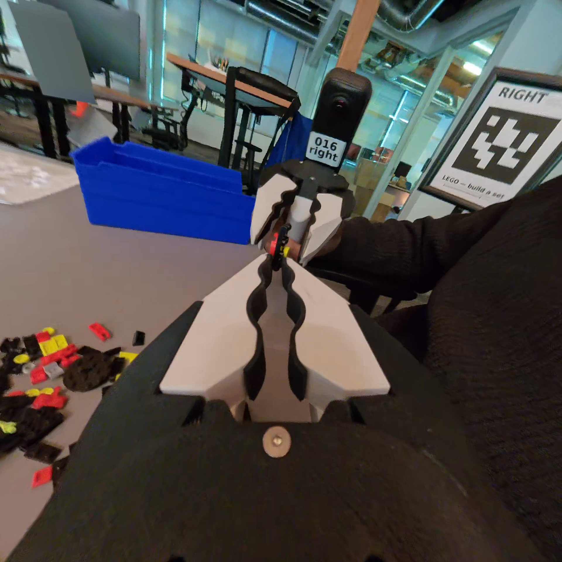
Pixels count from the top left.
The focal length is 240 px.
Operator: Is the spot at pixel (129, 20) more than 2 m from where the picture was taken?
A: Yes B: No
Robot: A
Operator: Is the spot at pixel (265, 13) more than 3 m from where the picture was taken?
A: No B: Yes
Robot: B
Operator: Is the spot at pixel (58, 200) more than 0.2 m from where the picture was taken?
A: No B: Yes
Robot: B
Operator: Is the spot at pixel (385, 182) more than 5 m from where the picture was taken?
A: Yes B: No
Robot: B
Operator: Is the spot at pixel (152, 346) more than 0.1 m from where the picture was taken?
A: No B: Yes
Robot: A
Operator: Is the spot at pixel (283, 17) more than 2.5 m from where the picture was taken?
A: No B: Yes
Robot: B
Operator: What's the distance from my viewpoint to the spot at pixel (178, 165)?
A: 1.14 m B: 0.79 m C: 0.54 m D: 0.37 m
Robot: C
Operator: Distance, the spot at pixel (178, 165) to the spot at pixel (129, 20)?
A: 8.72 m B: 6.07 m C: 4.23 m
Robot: B
